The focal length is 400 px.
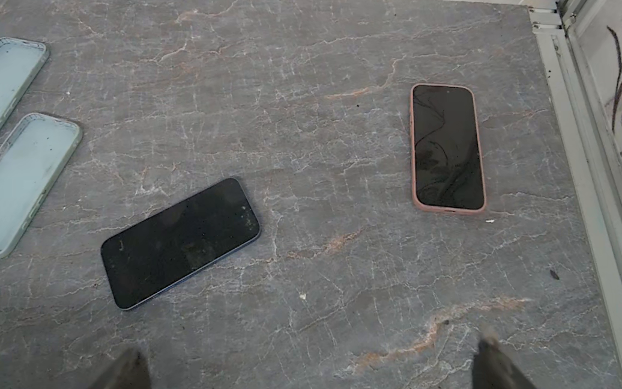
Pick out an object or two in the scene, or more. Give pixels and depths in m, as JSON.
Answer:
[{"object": "black phone", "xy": [181, 241], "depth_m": 0.407}, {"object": "pink-cased phone", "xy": [446, 146], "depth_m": 0.446}]

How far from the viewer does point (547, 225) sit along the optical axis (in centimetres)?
42.3

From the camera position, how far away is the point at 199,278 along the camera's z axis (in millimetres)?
403

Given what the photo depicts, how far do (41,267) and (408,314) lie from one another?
35.5 centimetres

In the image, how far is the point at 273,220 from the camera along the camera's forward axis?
42.5 centimetres

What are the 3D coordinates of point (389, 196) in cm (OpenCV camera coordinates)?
(8.3, -0.1, 43.5)

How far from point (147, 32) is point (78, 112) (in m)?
0.137

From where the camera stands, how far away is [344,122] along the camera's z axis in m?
0.471

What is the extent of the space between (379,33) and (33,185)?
0.444 m

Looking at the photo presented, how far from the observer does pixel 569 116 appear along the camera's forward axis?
19.12 inches

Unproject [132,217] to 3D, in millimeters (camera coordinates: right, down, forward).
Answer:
(-184, 20, 427)

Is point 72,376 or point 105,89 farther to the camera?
point 105,89

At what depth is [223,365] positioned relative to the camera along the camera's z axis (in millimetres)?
374

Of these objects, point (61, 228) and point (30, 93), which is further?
point (30, 93)

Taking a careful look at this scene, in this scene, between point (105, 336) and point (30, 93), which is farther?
point (30, 93)

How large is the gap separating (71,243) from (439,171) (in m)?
0.385

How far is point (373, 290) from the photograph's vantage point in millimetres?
399

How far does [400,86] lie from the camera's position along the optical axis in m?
0.491
